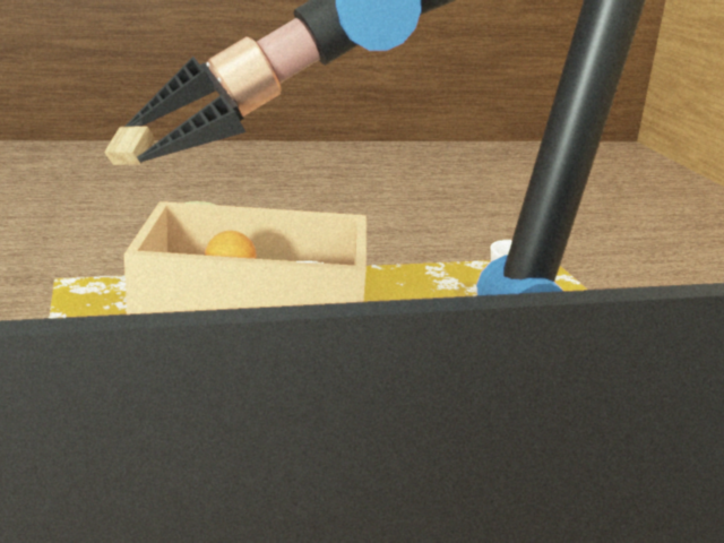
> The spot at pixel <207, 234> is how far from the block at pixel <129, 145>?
0.426 meters.
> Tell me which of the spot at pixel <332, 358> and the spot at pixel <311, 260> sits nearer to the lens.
The spot at pixel <332, 358>.
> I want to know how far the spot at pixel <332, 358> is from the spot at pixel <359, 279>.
0.542 meters.
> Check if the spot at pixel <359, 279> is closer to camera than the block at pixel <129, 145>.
No.
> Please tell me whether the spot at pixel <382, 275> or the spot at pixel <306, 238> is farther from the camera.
The spot at pixel <382, 275>.
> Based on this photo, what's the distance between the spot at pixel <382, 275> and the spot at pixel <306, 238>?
0.263 meters.
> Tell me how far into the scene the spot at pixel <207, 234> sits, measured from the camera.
1.256 meters.
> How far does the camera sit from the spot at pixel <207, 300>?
1.091 meters.
